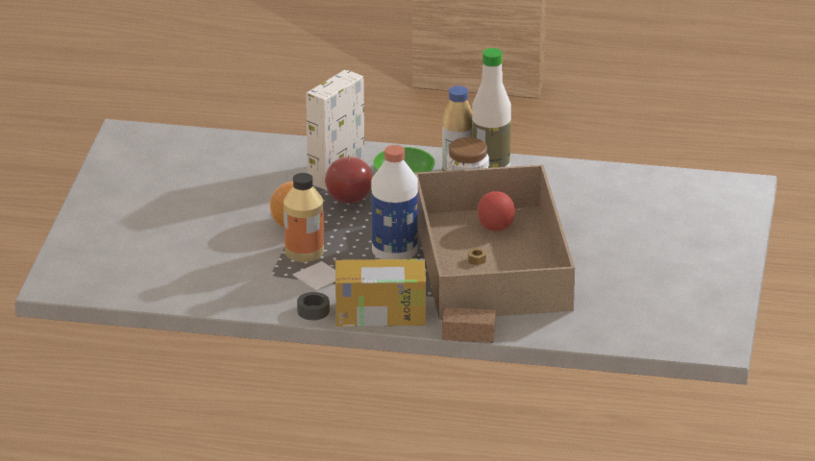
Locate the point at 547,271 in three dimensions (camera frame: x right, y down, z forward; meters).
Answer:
(0.205, 0.060, 4.976)

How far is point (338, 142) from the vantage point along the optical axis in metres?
5.297

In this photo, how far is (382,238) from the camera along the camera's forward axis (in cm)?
512.0

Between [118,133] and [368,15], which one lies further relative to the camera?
[368,15]

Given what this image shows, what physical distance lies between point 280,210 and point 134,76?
7.828ft

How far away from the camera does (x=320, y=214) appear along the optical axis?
510.8 cm

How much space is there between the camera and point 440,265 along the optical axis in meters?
5.120

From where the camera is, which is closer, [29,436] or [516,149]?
[29,436]

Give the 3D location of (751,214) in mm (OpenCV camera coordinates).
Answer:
(530, -24, 5252)

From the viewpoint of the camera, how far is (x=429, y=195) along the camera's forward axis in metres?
5.232

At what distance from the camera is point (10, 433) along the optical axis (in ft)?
20.798

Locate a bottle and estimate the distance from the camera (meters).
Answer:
(493, 110), 5.237 meters

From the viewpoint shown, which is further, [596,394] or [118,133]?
[596,394]

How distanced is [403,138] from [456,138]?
77.82 inches

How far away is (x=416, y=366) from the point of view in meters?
6.529

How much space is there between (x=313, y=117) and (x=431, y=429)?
1.234 metres

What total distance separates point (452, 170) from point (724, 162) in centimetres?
205.6

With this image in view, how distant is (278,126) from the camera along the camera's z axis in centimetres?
731.6
